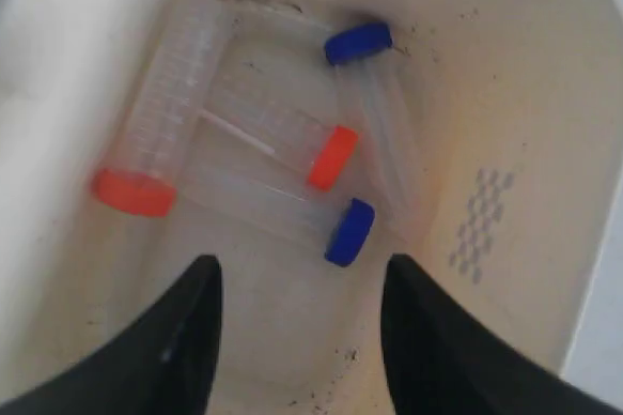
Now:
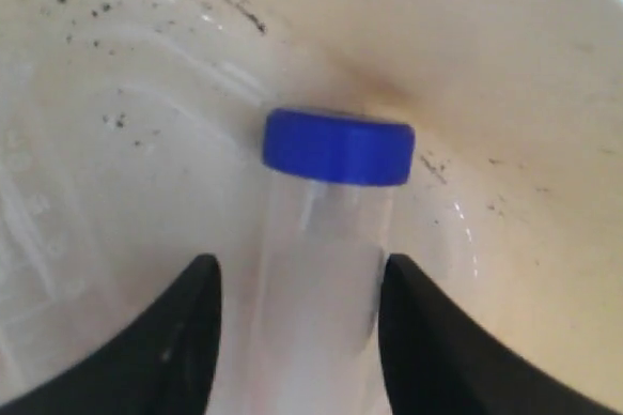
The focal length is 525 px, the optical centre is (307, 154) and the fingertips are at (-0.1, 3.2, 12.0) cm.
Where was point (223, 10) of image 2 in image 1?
[281, 7]
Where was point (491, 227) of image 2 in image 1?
[439, 71]
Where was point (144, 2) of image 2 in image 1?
[250, 14]
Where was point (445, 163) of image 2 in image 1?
[406, 45]
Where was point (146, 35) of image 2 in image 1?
[254, 28]
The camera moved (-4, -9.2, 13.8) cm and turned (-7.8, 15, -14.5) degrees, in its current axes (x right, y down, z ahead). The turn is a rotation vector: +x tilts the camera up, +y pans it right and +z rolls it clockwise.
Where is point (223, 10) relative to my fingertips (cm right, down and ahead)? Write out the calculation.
Match in image 1: (281, 7)
Lens distortion: small
With the camera's turn undone = (281, 7) rotated by (7.8, -15, 14.5) degrees = (186, -101)
Shift in y = -101 - 10 = -111 px
Pixels from centre = -101 - 154 = -255 px
Depth = (focal length * move down - pixels from centre * move ahead) / shift = (525 * (-9.2) - (-255) * 13.8) / (-111) = (-4830 - (-3519)) / (-111) = -1311 / (-111) = 11.8 cm
Right of the camera = (x - centre x) * depth / focal length = (223 - 307) * 11.8 / 525 = -1.9 cm
Down from the camera = (y - centre y) * depth / focal length = (10 - 154) * 11.8 / 525 = -3.2 cm
Offset = (right, down, depth) - fingertips = (-1.9, -3.2, 11.8) - (-0.1, 3.2, 12.0) = (-1.8, -6.4, -0.2) cm
If I closed now, would that point be between the fingertips? no
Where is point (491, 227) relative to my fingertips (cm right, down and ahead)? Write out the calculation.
Match in image 1: (439, 71)
Lens distortion: small
With the camera's turn undone = (439, 71) rotated by (7.8, -15, 14.5) degrees = (327, 19)
Shift in y = 19 - 227 = -208 px
Pixels from centre = 19 - 154 = -135 px
Depth = (focal length * move down - pixels from centre * move ahead) / shift = (525 * (-9.2) - (-135) * 13.8) / (-208) = (-4830 - (-1863)) / (-208) = -2967 / (-208) = 14.3 cm
Right of the camera = (x - centre x) * depth / focal length = (491 - 307) * 14.3 / 525 = 5.0 cm
Down from the camera = (y - centre y) * depth / focal length = (227 - 154) * 14.3 / 525 = 2.0 cm
Offset = (right, down, depth) - fingertips = (5.0, 2.0, 14.3) - (-0.1, 3.2, 12.0) = (5.1, -1.2, 2.3) cm
If I closed now, would that point be between the fingertips? no
